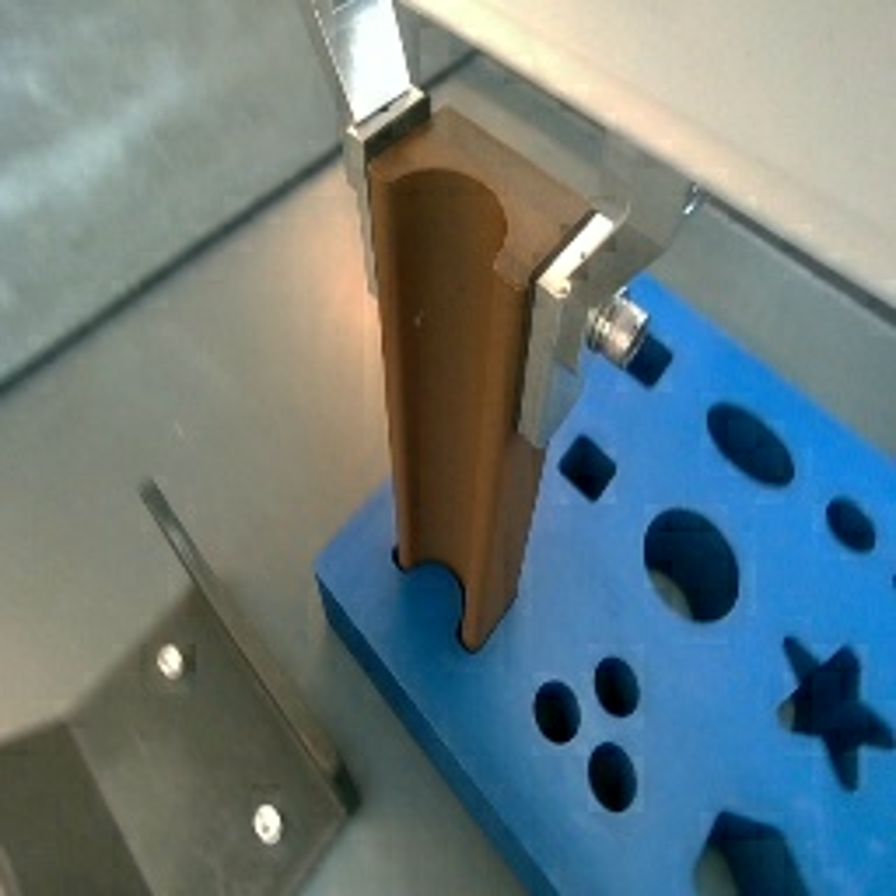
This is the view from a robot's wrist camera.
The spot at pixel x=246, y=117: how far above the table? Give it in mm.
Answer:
The spot at pixel x=246, y=117 is 32 millimeters above the table.
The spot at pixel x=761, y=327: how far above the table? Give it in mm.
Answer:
Relative to the table, the height of the spot at pixel x=761, y=327 is 0 millimeters.
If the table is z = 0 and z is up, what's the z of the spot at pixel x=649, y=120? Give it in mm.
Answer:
Relative to the table, the height of the spot at pixel x=649, y=120 is 225 millimeters.
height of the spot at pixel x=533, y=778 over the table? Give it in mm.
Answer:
Relative to the table, the height of the spot at pixel x=533, y=778 is 50 millimeters.
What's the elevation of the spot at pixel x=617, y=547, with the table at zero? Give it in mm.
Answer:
Measured up from the table, the spot at pixel x=617, y=547 is at 50 millimeters.
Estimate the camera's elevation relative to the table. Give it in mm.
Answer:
The camera is 268 millimeters above the table.
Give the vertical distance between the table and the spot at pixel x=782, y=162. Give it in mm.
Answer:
The spot at pixel x=782, y=162 is 228 millimeters above the table.
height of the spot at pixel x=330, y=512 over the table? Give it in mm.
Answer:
Relative to the table, the height of the spot at pixel x=330, y=512 is 0 millimeters.
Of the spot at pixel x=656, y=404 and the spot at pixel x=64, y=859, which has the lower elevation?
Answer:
Of the spot at pixel x=656, y=404 and the spot at pixel x=64, y=859, the spot at pixel x=64, y=859 is lower.
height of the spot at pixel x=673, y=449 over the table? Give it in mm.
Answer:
The spot at pixel x=673, y=449 is 49 millimeters above the table.
